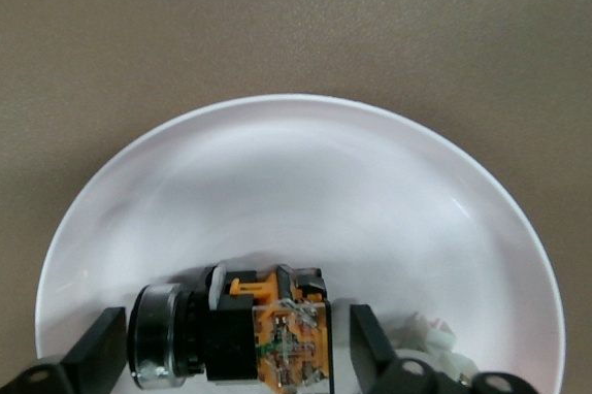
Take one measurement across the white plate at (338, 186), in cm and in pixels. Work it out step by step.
Physical size ≈ 16.4 cm
Edge pixels: (47, 255), (546, 255)
Size in the image = 546 - 47 = 499 px
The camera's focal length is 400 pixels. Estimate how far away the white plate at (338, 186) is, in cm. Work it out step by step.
Depth = focal length * physical size / size in the image = 400 * 16.4 / 499 = 13.1 cm
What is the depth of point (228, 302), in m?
0.139
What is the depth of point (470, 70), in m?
0.135
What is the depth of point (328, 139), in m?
0.136
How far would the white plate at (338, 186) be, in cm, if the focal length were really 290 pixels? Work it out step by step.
Depth = focal length * physical size / size in the image = 290 * 16.4 / 499 = 9.5 cm
